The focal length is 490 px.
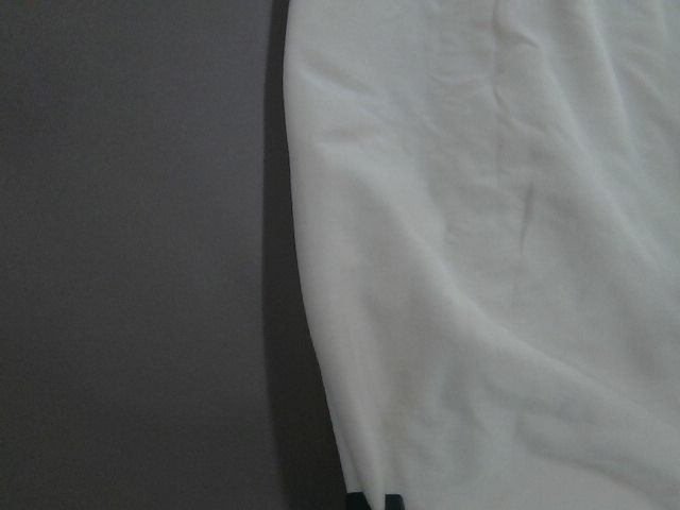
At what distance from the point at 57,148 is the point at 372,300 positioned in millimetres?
111

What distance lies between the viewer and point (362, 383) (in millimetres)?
162

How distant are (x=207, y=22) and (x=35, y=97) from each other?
6.2 cm

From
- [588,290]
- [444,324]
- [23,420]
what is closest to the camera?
[23,420]

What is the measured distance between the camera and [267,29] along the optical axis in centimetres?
17.9

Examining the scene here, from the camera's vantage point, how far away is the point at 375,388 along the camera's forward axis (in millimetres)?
164

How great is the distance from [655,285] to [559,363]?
0.061 meters

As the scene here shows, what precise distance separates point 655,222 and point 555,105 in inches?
2.63

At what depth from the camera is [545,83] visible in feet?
0.653

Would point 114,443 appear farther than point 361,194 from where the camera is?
No

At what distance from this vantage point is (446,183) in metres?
0.186

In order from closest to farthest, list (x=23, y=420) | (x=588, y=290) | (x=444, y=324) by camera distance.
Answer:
(x=23, y=420), (x=444, y=324), (x=588, y=290)

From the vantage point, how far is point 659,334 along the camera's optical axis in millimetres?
202

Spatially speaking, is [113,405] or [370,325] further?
[370,325]

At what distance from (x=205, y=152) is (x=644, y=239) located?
7.05 inches

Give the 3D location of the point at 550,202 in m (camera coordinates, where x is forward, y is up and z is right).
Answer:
(0.194, 0.022, 0.083)

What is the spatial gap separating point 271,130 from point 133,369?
0.091 meters

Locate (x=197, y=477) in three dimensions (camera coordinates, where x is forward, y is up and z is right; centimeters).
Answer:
(15.1, -6.7, -4.4)

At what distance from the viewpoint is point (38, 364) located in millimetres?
144

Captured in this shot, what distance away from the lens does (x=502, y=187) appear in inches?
7.51

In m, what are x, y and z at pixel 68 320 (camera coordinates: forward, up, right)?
(0.147, -0.019, -0.081)

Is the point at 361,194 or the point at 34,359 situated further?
the point at 361,194

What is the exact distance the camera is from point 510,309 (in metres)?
0.184
